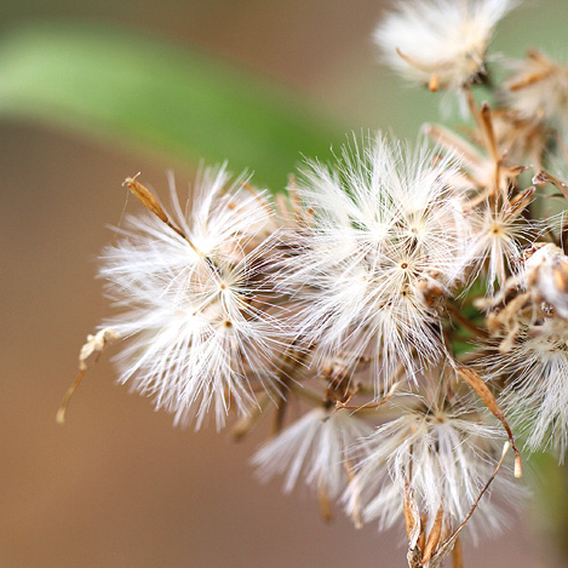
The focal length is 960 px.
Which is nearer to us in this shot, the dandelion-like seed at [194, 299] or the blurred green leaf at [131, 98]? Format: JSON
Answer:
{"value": "dandelion-like seed"}
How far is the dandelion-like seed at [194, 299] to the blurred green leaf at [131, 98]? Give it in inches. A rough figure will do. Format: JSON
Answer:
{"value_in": 1}
